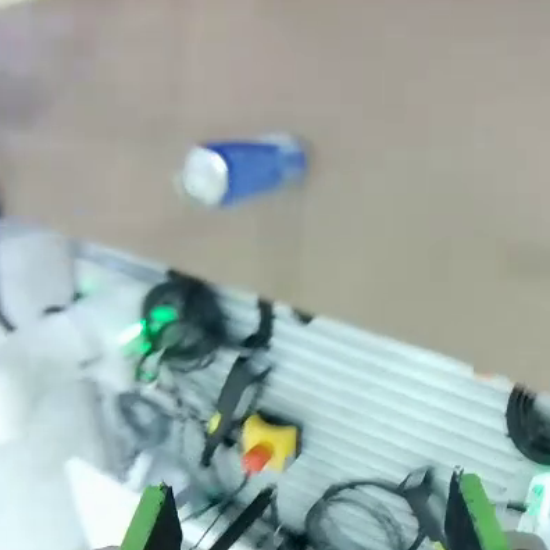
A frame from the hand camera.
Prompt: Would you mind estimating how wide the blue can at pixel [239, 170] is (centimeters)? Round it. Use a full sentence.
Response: Width-wise, the blue can at pixel [239, 170] comes in at 5 cm.

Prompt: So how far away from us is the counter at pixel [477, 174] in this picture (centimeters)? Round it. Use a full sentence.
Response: In camera coordinates, the counter at pixel [477, 174] has a depth of 40 cm.

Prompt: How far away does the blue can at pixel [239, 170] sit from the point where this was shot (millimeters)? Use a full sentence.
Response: Looking through the camera, the blue can at pixel [239, 170] is about 364 mm away.

